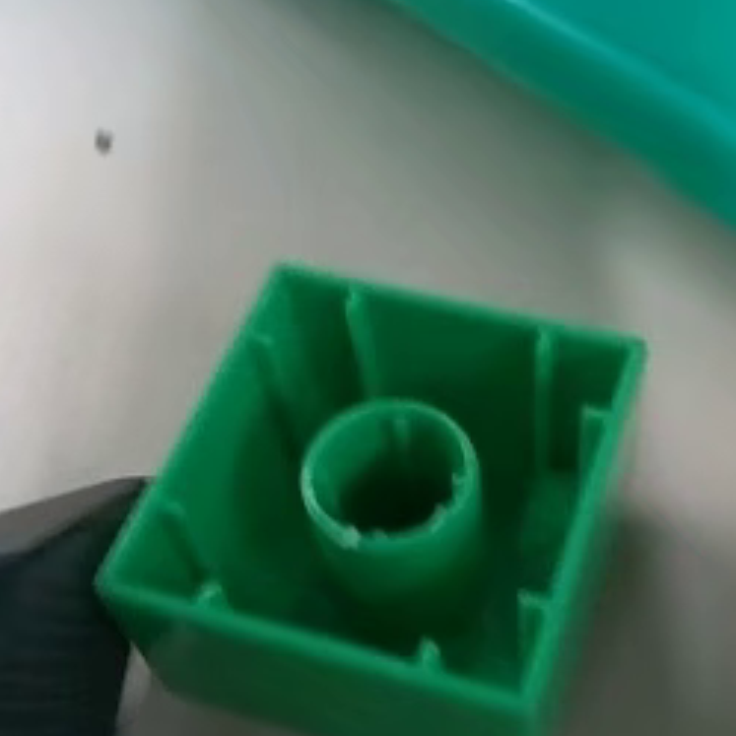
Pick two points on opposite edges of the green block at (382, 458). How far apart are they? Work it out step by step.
Actual size ≈ 3.4 cm
Endpoints: (306, 731), (428, 296)
Apparent size = √((428 - 306)² + (731 - 296)²) = 452 px
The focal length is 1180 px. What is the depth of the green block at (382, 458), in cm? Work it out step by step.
Distance from the camera = focal length × actual size / apparent size = 1180 × 3.4 / 452 = 8.9 cm
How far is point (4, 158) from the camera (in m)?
0.13
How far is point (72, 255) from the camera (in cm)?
12.3
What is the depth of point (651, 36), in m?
0.09
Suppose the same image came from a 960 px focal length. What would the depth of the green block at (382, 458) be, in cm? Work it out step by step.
Distance from the camera = focal length × actual size / apparent size = 960 × 3.4 / 452 = 7.2 cm
